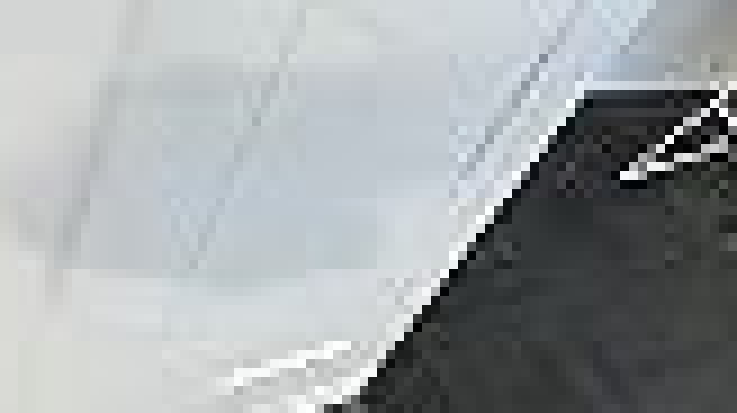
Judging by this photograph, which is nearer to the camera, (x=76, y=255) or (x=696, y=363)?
(x=76, y=255)

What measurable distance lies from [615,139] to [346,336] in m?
1.371

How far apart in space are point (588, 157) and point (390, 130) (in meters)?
1.434

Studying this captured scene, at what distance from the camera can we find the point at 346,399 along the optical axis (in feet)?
4.001

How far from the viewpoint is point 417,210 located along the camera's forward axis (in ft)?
2.853

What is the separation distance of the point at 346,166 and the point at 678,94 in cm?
210.4

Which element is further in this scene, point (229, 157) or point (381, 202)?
point (381, 202)

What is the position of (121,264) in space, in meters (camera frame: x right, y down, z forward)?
(-0.195, 0.047, 0.679)

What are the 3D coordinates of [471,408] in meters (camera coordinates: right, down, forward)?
(0.171, 0.333, 1.315)

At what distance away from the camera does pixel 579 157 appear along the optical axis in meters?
2.025

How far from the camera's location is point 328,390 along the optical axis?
3.763ft

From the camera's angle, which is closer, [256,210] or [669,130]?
[256,210]

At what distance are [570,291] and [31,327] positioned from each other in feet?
3.832

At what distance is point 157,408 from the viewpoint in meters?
0.915

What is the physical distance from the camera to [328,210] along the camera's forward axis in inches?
30.49

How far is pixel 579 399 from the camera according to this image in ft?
4.683

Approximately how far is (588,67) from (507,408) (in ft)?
2.377

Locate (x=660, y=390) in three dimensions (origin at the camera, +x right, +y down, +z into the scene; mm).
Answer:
(577, 365, 1535)

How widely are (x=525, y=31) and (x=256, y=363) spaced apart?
0.500 meters

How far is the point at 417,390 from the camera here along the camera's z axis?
1295 mm

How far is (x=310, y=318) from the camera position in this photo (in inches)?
36.98

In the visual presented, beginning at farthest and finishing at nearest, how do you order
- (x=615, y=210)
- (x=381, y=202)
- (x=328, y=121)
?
1. (x=615, y=210)
2. (x=381, y=202)
3. (x=328, y=121)

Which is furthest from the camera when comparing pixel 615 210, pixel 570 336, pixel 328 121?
pixel 615 210
